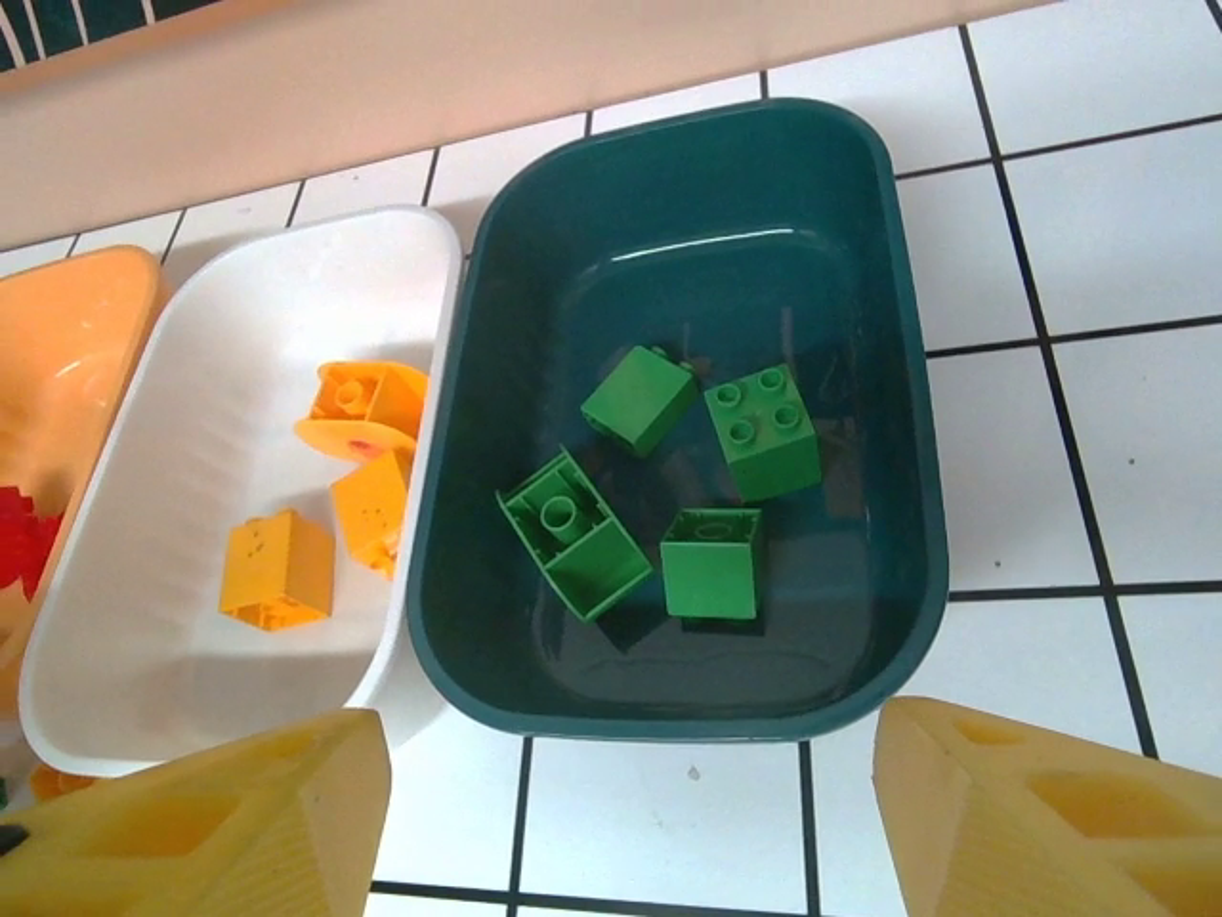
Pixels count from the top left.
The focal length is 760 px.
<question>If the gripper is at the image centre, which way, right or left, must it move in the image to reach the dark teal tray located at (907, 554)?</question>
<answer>right</answer>
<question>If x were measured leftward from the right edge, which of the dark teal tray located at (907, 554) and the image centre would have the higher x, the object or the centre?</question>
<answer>the centre</answer>
